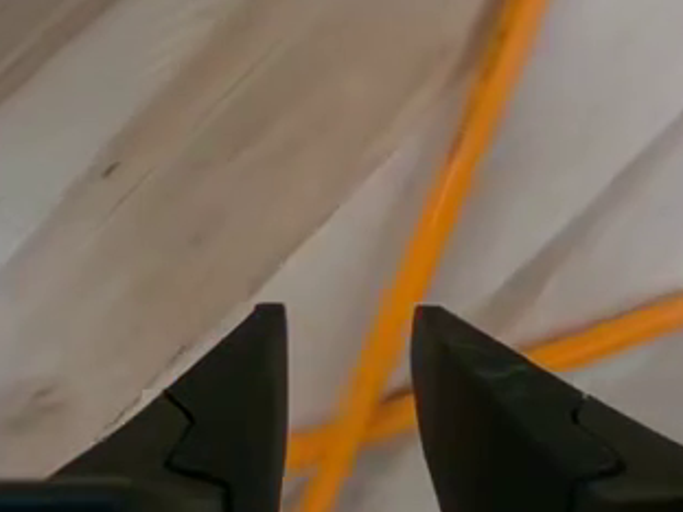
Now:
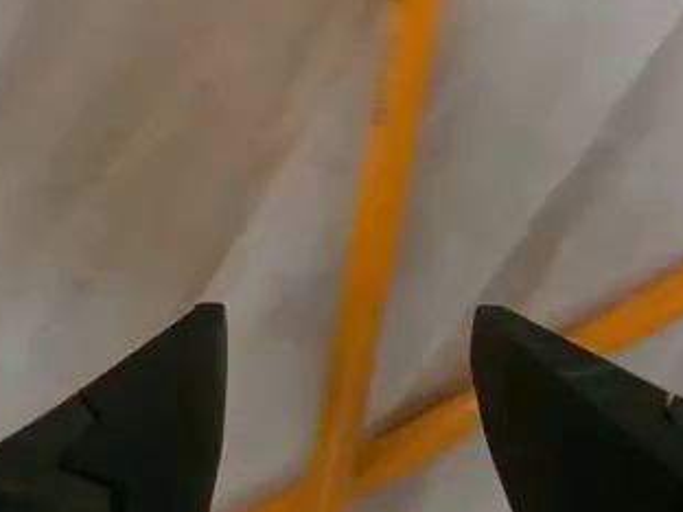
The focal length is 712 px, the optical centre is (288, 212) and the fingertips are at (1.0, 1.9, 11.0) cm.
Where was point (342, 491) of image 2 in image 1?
[355, 442]
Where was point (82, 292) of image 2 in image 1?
[194, 244]
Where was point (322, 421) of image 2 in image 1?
[351, 380]
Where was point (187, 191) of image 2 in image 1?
[292, 184]
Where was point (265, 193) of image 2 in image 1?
[349, 197]
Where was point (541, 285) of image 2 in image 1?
[532, 305]
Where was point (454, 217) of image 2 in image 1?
[479, 245]
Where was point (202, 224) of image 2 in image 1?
[296, 211]
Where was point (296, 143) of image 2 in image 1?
[382, 163]
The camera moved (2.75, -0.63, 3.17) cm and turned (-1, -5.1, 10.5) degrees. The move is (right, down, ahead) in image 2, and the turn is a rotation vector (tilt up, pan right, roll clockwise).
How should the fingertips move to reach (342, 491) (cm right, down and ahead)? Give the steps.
In image 1: (355, 442)
Lens distortion: small
With the camera's turn undone = (355, 442) rotated by (1, 5.1, -10.5) degrees = (459, 410)
Disparity in x = 459 − 342 = 117 px
Pixels from centre = 459 − 288 = 171 px
Depth = (focal length × move right − pixels from centre × move ahead) ÷ disparity = (712 × 2.75 − 171 × 3.17) ÷ 117 = (1958 − 542.07) ÷ 117 = 1415.93 ÷ 117 = 12.1 cm
Right of the camera = (x − centre x) × depth ÷ focal length = (342 − 288) × 12.1 ÷ 712 = 0.9 cm
Down from the camera = (y − centre y) × depth ÷ focal length = (491 − 212) × 12.1 ÷ 712 = 4.7 cm
Offset = (right, down, depth) − fingertips = (0.9, 4.7, 12.1) − (1.0, 1.9, 11.0) = (-0.1, 2.8, 1.1) cm
Between the fingers? no
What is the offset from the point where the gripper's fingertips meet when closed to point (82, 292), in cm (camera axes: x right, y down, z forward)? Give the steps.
In image 1: (194, 244)
Lens distortion: small
With the camera's turn undone = (194, 244) rotated by (1, 5.1, -10.5) degrees = (264, 242)
Disparity in x = 264 − 82 = 182 px
Pixels from centre = 264 − 288 = -24 px
Depth = (focal length × move right − pixels from centre × move ahead) ÷ disparity = (712 × 2.75 − (-24) × 3.17) ÷ 182 = (1958 − (-76.08)) ÷ 182 = 2034.08 ÷ 182 = 11.2 cm
Right of the camera = (x − centre x) × depth ÷ focal length = (82 − 288) × 11.2 ÷ 712 = -3.2 cm
Down from the camera = (y − centre y) × depth ÷ focal length = (292 − 212) × 11.2 ÷ 712 = 1.3 cm
Offset = (right, down, depth) − fingertips = (-3.2, 1.3, 11.2) − (1.0, 1.9, 11.0) = (-4.2, -0.6, 0.2) cm
Between the fingers? maybe
